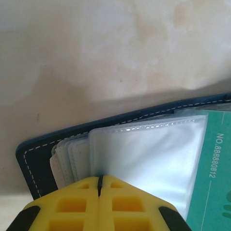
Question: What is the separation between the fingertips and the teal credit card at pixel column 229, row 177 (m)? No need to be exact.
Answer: 0.06

